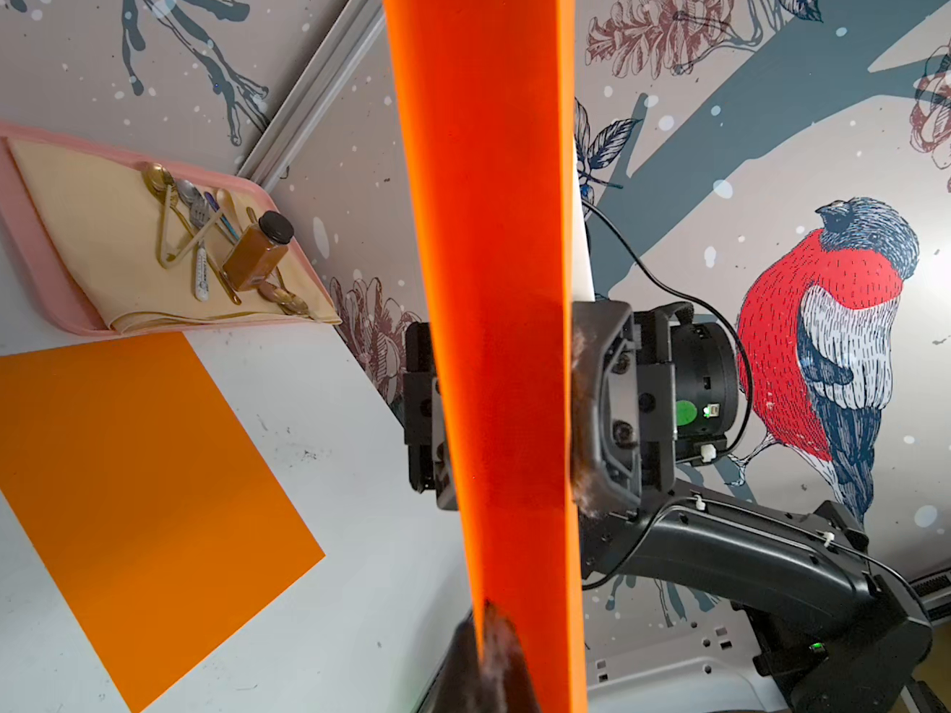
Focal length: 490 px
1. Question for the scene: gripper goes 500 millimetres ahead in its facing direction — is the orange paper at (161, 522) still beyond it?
No
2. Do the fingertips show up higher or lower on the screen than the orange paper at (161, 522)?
The fingertips are lower in the picture.
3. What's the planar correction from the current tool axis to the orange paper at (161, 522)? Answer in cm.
Move the gripper 28.2 centimetres left and 22.6 centimetres down.
